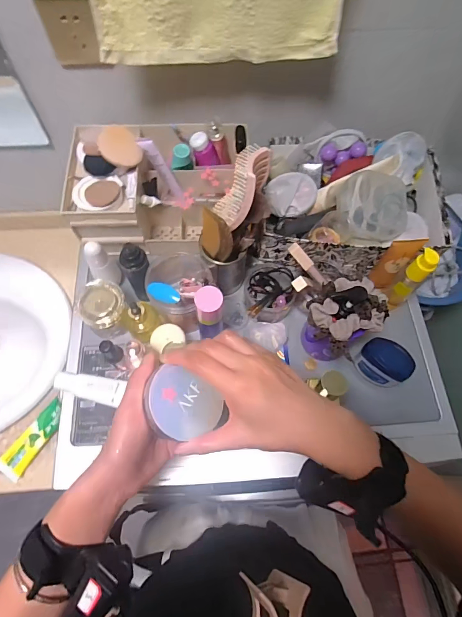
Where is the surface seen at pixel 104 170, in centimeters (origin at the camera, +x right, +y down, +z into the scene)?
(-19.7, -21.6, 55.3)

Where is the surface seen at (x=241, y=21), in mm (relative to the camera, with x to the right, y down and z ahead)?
(15, -390, 481)

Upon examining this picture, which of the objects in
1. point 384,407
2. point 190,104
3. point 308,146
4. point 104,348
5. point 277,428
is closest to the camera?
point 277,428

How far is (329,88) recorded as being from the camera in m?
0.677

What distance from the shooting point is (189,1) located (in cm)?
45.9

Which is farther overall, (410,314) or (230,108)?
(230,108)

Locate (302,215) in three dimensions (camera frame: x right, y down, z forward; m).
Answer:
(0.122, -0.158, 0.602)

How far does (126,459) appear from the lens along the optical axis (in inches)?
11.89

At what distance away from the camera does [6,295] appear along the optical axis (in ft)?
3.008

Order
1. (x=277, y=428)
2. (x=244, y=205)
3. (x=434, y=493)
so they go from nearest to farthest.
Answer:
(x=277, y=428)
(x=434, y=493)
(x=244, y=205)

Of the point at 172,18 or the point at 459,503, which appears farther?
the point at 172,18

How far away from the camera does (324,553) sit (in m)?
0.492

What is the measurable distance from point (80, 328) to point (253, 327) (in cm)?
28.3

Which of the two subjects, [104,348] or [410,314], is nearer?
[104,348]

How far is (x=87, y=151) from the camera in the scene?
55.2 centimetres

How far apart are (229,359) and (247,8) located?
46.9 cm

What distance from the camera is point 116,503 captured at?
30.6 centimetres

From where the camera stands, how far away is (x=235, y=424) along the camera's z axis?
11.93 inches

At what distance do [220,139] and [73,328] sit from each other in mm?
399

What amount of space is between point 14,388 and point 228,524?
0.743 m

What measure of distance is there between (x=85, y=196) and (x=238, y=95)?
39.7cm

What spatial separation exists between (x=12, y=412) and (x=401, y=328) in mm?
939

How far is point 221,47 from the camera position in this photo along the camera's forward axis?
0.511 m
